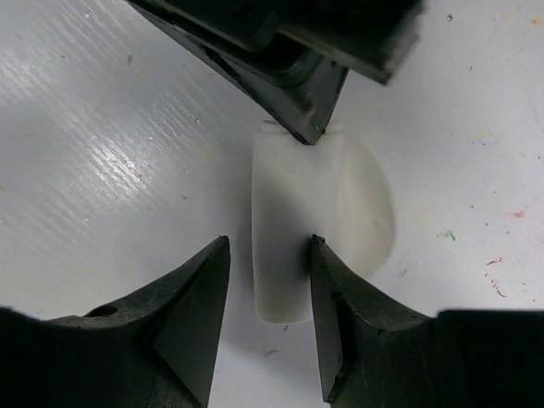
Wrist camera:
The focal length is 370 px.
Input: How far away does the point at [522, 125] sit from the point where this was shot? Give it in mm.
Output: 175 mm.
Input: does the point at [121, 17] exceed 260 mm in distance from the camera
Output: No.
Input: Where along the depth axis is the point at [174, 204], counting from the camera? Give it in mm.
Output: 164 mm.
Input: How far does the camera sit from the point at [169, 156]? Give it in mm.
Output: 161 mm.
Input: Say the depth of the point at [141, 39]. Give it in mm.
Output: 151 mm.
